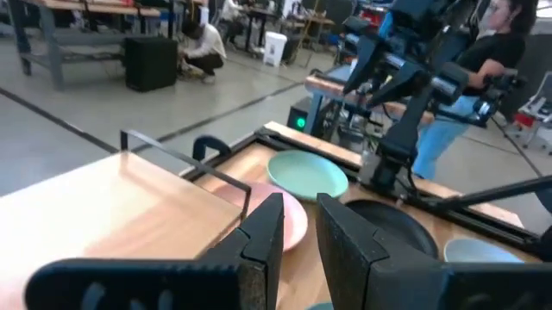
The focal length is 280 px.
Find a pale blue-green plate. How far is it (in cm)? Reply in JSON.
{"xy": [304, 172], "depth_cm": 71.3}
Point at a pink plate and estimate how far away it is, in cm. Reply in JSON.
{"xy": [296, 222], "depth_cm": 53.5}
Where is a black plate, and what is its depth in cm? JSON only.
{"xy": [382, 214], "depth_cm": 61.0}
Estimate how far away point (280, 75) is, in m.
5.206
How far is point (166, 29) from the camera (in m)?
4.266
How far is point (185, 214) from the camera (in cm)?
30.3
